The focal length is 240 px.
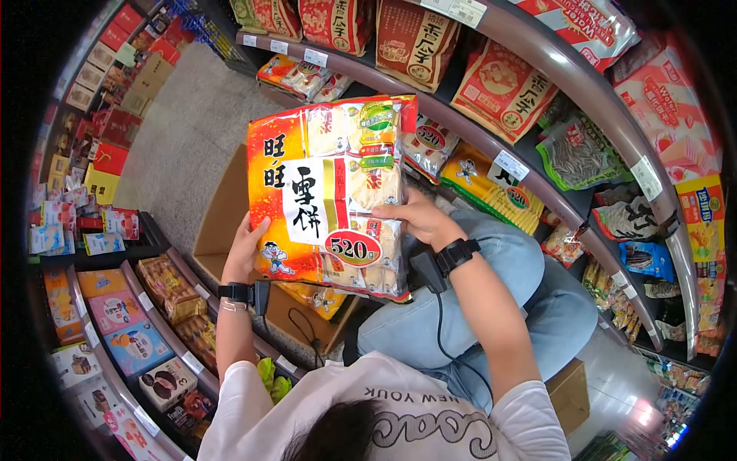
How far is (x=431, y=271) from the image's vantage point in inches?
13.70

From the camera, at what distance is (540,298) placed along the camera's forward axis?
46.1cm

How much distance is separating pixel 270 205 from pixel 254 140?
5.19 inches

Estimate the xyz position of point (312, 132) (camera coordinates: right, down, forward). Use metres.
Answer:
(-0.119, -0.160, 0.352)

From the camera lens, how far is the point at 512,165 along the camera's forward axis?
44.7cm

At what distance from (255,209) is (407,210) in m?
0.296

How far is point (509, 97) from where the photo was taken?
35.6 cm

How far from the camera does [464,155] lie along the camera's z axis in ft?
2.306

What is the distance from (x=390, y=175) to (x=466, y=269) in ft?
0.585

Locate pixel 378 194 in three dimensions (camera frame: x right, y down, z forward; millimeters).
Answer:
(-10, -54, 352)

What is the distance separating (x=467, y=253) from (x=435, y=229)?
61mm

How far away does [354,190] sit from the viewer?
351mm

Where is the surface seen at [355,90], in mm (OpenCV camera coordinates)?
(-99, -474, 701)

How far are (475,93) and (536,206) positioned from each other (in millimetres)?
498

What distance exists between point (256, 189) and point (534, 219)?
2.652 ft

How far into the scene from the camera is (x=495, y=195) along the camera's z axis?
2.281 ft

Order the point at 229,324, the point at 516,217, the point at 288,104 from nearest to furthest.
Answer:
the point at 229,324 → the point at 516,217 → the point at 288,104

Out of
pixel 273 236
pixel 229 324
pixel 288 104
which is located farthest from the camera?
pixel 288 104

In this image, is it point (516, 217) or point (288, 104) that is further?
point (288, 104)

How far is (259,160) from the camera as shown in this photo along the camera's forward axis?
38.7 cm

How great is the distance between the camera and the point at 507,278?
347 millimetres

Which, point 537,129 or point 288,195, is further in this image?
point 537,129

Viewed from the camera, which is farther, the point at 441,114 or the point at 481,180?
the point at 481,180
